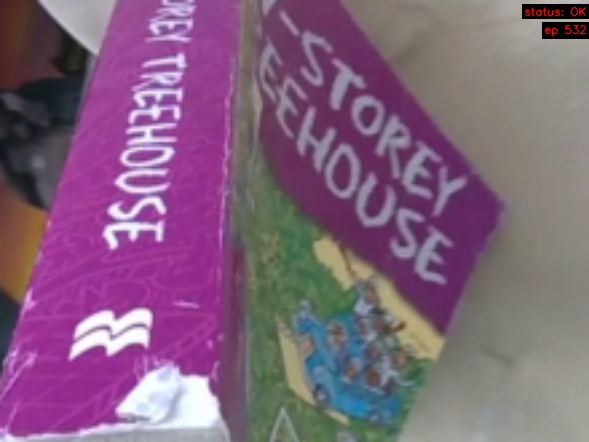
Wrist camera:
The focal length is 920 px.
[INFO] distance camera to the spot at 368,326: 20.8 cm
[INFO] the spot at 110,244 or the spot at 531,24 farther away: the spot at 531,24
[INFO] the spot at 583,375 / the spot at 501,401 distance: 2.7 cm
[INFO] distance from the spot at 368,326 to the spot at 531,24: 12.9 cm
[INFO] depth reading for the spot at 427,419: 30.2 cm
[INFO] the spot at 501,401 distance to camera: 28.8 cm
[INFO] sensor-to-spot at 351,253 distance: 20.6 cm
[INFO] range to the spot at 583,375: 27.3 cm
